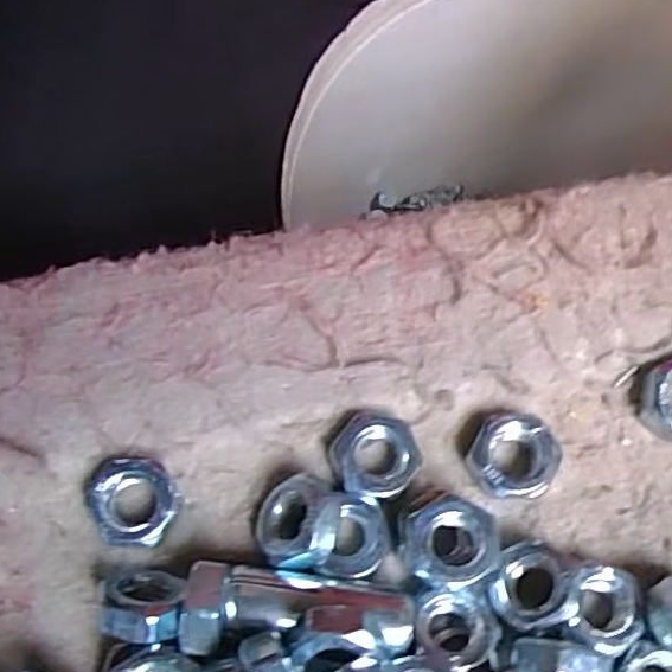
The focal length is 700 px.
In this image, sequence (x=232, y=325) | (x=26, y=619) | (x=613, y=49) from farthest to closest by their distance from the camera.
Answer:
(x=613, y=49) > (x=232, y=325) > (x=26, y=619)

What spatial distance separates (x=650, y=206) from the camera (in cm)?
16.6

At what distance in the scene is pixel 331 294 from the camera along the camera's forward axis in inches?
5.95

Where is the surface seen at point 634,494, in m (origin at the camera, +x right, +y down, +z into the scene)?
(0.061, 0.034, 0.143)

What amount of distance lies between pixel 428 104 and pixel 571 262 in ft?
1.147

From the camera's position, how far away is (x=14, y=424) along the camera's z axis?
0.132 metres

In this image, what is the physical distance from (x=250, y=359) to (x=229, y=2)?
21.5 cm

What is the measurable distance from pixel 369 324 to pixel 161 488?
0.179 feet

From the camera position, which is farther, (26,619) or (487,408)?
(487,408)

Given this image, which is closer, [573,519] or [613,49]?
[573,519]

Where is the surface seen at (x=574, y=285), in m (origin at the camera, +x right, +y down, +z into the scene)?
(0.050, -0.009, 0.156)

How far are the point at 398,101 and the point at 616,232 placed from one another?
13.13 inches

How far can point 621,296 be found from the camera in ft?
0.507

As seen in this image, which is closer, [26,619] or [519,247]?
[26,619]

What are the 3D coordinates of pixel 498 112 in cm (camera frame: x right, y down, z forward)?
(10.4, -13.8, 50.0)

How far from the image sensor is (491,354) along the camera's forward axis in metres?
0.148

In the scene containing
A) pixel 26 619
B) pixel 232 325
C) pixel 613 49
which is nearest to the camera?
pixel 26 619

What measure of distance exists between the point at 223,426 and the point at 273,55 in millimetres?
237

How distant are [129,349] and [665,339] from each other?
0.111 meters

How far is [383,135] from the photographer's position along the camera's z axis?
48.8cm

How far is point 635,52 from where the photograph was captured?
462 mm

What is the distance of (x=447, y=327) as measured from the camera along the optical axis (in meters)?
0.150

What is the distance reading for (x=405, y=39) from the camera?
0.443 m
